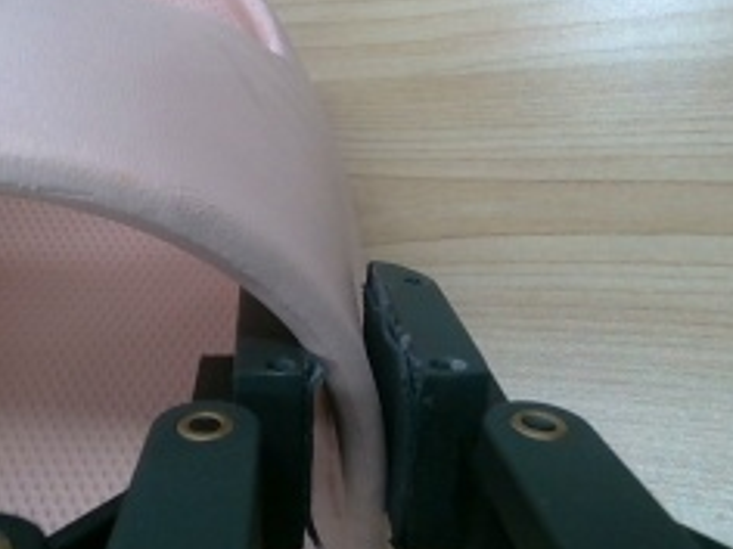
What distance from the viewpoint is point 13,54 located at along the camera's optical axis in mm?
79

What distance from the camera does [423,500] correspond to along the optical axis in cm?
8.0

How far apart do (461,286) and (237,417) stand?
3.52 inches

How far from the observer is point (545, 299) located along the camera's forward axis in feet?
0.48

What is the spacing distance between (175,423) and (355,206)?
10.5 centimetres

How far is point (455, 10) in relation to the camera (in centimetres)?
18.9

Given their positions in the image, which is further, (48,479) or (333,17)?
(333,17)

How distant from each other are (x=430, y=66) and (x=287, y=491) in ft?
0.44

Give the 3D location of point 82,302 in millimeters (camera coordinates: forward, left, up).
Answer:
(167, 74, -7)

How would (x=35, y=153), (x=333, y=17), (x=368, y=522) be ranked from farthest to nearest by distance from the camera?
(x=333, y=17)
(x=368, y=522)
(x=35, y=153)

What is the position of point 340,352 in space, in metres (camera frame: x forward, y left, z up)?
(0.083, 0.003, -0.010)

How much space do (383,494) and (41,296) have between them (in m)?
0.12

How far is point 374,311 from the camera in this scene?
9.5 cm

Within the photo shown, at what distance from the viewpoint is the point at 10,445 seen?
0.15m

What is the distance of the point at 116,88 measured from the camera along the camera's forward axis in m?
0.08

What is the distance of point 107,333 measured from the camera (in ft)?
0.55

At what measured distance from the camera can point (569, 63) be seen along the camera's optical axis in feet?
0.57

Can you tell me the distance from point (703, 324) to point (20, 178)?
0.410 ft

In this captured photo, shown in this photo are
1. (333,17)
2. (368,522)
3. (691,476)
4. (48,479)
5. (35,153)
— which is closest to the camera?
(35,153)

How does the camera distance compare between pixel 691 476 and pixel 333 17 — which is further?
pixel 333 17

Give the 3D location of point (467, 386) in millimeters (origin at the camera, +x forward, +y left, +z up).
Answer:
(77, -11, -12)

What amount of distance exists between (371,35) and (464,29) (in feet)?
0.08
